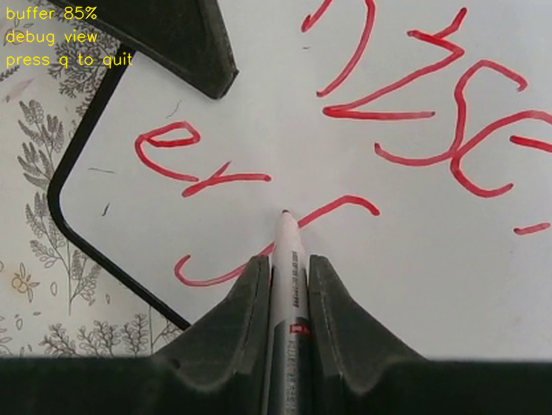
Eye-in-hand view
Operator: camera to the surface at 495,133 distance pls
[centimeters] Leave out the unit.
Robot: 16.7
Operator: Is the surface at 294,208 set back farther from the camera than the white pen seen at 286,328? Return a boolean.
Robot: True
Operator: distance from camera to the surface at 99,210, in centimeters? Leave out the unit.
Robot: 22.3
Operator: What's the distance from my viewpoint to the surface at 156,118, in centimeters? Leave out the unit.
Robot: 19.8
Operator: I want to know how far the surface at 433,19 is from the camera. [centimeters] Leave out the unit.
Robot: 16.0
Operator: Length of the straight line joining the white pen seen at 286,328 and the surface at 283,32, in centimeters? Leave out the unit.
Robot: 10.5
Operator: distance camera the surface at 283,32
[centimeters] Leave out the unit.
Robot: 17.3
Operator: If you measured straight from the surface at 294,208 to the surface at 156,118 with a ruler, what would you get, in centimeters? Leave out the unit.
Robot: 6.2
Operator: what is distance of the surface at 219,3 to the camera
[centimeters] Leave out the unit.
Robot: 17.5
